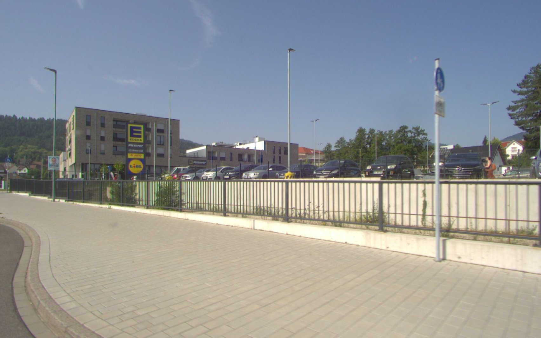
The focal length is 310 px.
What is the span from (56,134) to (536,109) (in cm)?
7452

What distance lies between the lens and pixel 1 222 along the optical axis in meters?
10.2

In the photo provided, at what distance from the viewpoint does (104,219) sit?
1055 cm

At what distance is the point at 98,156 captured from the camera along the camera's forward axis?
2866 inches

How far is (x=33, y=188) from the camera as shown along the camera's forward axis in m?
24.3

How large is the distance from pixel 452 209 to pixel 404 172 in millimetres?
2509

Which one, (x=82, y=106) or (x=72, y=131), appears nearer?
(x=82, y=106)

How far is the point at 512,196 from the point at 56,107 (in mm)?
24601

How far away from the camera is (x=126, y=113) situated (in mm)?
76963

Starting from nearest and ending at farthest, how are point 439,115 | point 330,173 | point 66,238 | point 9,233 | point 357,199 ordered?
point 439,115 → point 66,238 → point 9,233 → point 357,199 → point 330,173

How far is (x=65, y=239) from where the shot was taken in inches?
281

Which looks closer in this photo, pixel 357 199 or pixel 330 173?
pixel 357 199

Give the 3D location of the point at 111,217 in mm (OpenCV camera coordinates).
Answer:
(-5603, 1666, 10967)

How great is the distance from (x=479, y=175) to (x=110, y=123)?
78.4 meters

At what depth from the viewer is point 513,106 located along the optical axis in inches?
2385

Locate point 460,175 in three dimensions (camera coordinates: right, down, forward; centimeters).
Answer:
(849, 26, 1391)

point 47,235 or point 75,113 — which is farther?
point 75,113

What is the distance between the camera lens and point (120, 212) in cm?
1250

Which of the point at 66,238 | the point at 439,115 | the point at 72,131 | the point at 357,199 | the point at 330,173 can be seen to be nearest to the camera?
the point at 439,115

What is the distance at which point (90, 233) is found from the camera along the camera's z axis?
7876 millimetres

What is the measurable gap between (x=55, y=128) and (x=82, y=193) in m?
5.14

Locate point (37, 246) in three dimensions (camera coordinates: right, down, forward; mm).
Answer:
(-4901, 1568, 6494)

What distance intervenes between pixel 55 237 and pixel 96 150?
74.3 m
